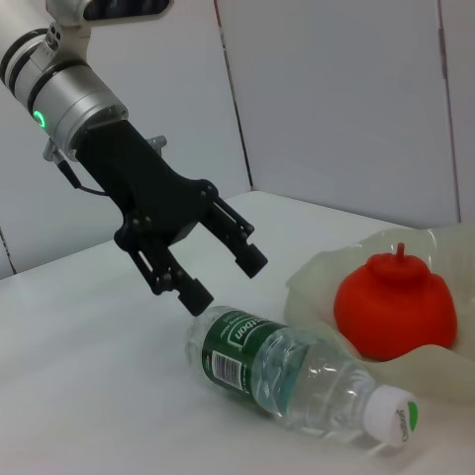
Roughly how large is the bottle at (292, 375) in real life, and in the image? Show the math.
Physical size: about 17.6 cm
Endpoints: (194, 318), (406, 442)
Apparent size = sqrt((406 - 194)^2 + (442 - 318)^2) = 246 px
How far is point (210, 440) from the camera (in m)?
0.417
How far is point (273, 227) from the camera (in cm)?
80.2
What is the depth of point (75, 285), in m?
0.778
